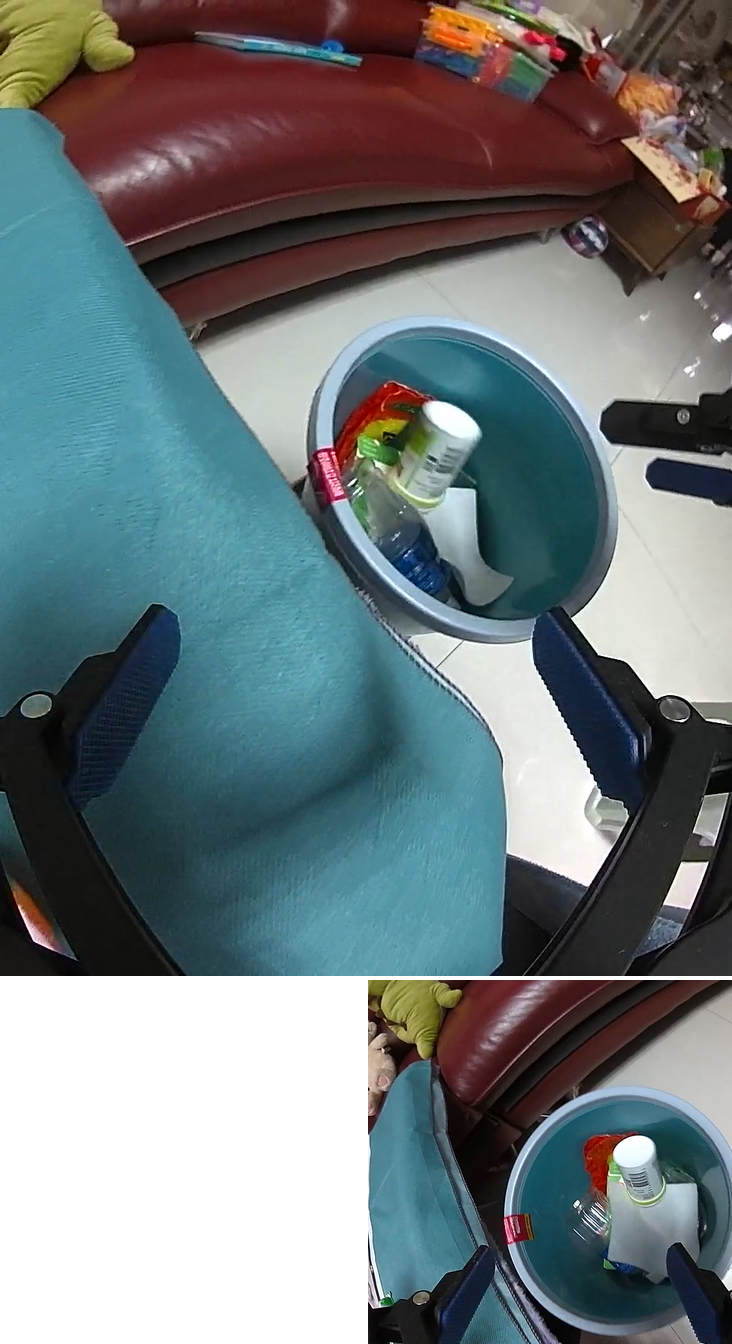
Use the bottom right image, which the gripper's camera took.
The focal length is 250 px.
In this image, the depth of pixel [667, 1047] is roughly 67.5 cm.
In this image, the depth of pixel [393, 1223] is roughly 29.3 cm.
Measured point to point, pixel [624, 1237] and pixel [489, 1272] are 20.9 cm apart.
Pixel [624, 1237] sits 27.1 cm from the camera.
